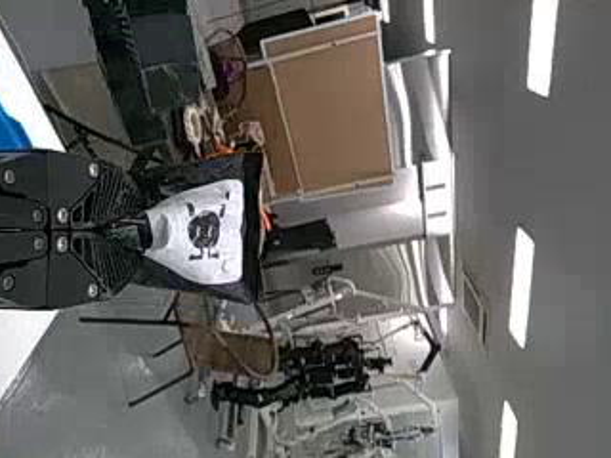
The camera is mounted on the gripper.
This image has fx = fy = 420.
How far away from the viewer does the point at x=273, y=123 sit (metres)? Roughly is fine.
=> Maybe 3.54 metres.
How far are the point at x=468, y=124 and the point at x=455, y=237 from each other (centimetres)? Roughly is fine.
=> About 148 centimetres apart.
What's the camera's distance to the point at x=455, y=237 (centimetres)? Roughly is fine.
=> The camera is 527 centimetres from the point at x=455, y=237.
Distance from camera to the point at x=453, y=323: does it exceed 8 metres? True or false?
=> False.
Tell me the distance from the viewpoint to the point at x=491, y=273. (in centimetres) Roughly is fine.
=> Maybe 452 centimetres.
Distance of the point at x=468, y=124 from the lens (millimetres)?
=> It's about 4387 millimetres away.
